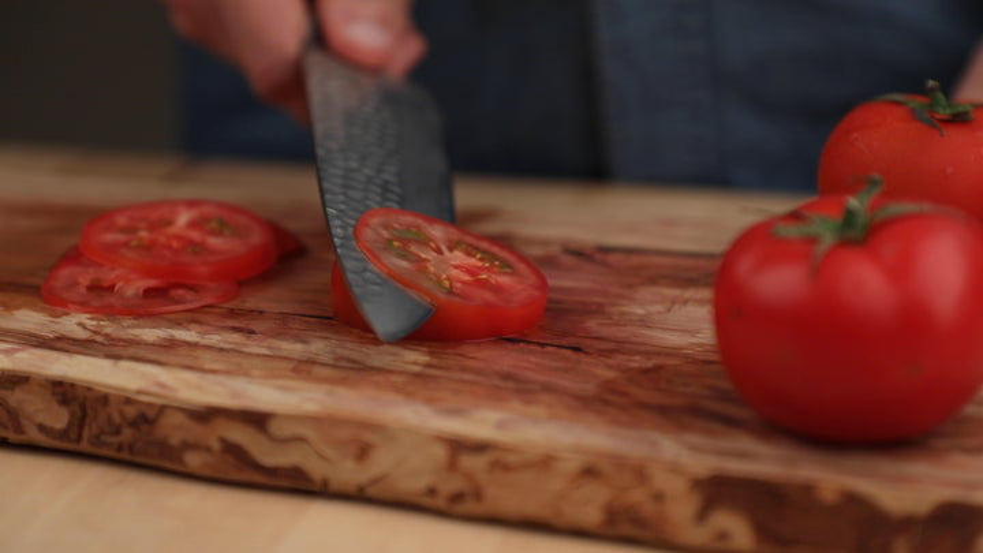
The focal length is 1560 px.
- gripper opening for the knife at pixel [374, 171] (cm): 5.0
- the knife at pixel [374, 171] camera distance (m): 0.600
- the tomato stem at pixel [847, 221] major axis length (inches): 1.7
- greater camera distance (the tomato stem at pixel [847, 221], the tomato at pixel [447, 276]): tomato
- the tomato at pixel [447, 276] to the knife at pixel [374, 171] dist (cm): 9.2
